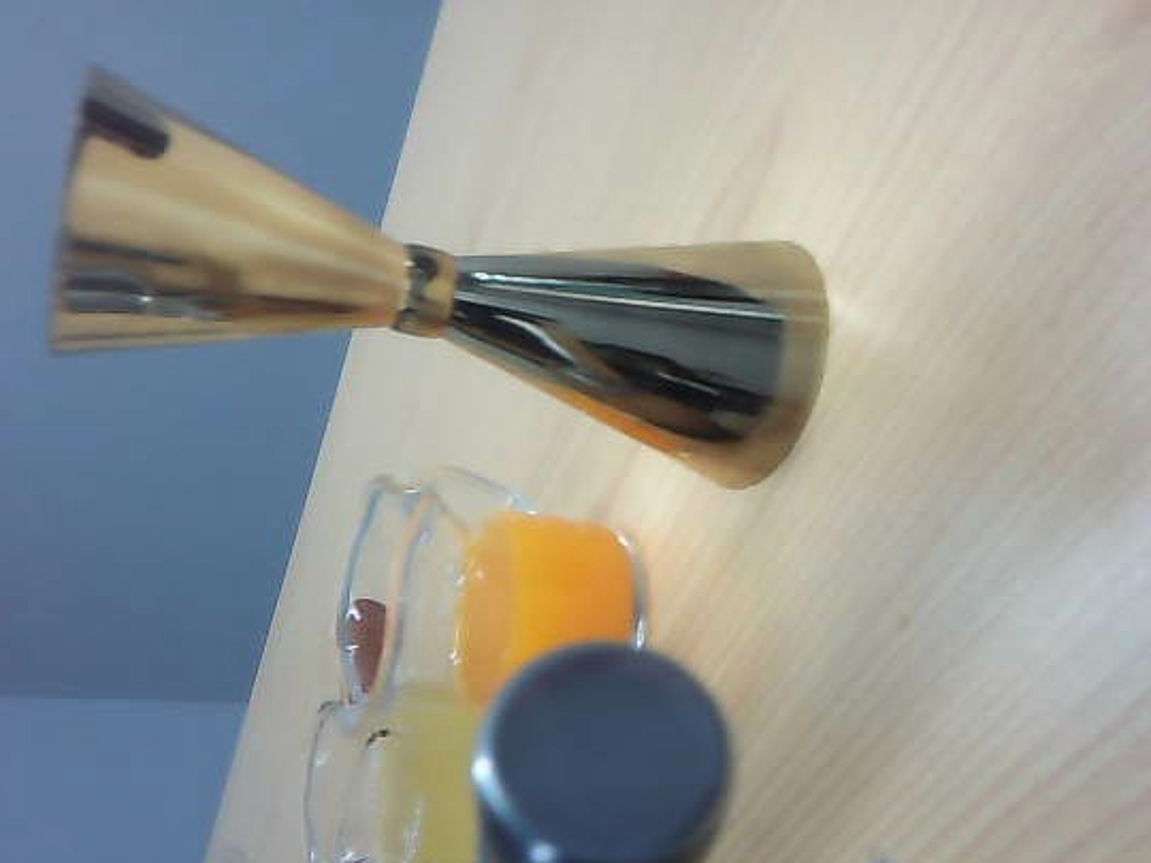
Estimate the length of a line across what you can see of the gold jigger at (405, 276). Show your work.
True span ≈ 12.4 cm
Edge pixels: (65, 207), (821, 362)
Apparent span = √((821 − 65)² + (362 − 207)²) = 772 px
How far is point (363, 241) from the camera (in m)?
0.162
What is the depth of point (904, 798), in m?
0.152
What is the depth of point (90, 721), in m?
2.582
